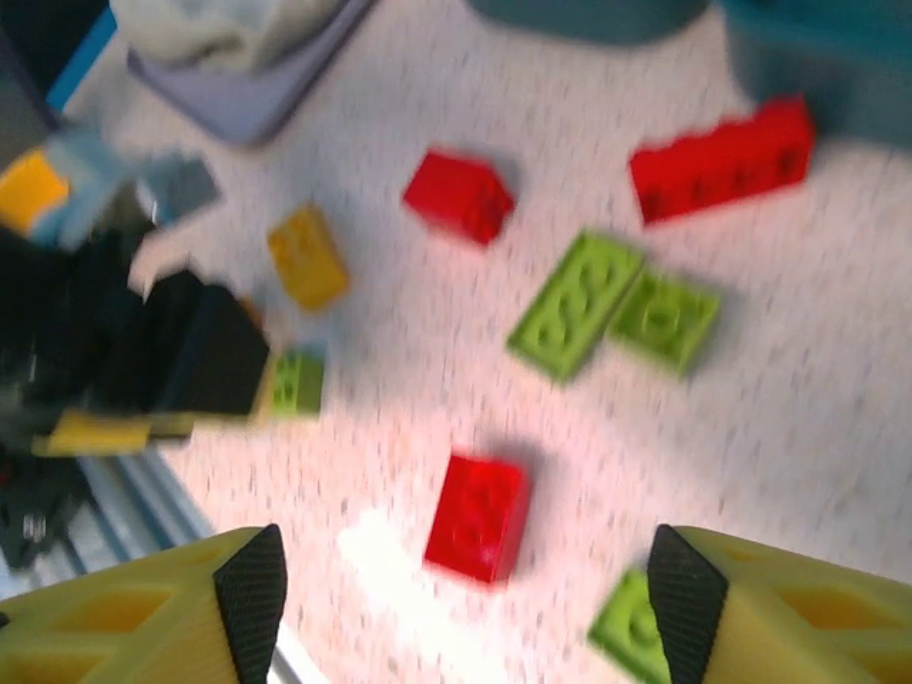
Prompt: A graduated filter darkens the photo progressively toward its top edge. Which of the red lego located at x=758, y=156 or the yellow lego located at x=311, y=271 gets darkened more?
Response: The red lego.

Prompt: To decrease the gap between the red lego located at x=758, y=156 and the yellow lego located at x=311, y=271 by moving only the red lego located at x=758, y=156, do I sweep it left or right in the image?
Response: Left.

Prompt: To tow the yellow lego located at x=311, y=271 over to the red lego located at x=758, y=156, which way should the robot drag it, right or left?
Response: Right.

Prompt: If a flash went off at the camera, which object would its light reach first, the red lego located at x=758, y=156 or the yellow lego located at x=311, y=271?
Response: The red lego.

